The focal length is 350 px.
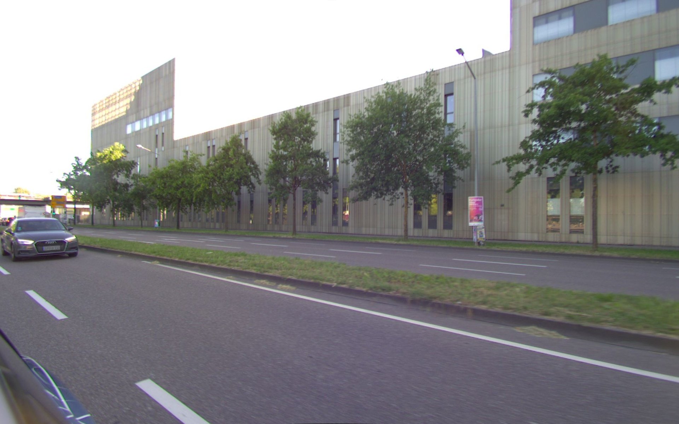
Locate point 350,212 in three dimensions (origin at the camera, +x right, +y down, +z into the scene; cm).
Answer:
(154, 12, 3407)

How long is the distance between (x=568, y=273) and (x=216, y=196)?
31.7m

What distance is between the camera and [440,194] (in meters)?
28.3

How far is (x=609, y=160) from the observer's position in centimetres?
2148

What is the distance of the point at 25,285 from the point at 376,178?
18230mm

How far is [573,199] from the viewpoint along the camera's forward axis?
2284 cm

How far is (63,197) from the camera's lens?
75.6 meters

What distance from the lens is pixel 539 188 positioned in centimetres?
2392

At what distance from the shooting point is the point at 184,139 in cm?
5466

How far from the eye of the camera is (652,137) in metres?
14.5

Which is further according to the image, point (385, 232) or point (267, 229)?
point (267, 229)

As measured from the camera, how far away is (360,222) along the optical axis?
33341 mm

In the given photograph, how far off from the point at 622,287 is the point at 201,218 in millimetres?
50667

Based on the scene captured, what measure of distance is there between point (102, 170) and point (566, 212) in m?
56.5

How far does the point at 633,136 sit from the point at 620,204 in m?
8.09

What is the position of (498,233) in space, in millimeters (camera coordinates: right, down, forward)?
(11873, 1580, 25507)

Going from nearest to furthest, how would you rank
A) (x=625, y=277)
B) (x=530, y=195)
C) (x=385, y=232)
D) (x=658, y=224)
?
1. (x=625, y=277)
2. (x=658, y=224)
3. (x=530, y=195)
4. (x=385, y=232)

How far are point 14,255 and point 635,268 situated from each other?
20.7 meters

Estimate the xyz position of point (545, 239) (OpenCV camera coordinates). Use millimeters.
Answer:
(14154, 1877, 23648)

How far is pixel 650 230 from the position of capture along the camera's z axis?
2033 centimetres

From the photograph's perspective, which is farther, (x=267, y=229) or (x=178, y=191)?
(x=267, y=229)

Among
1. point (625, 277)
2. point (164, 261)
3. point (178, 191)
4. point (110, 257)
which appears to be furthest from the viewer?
point (178, 191)

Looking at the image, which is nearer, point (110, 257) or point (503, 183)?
point (110, 257)
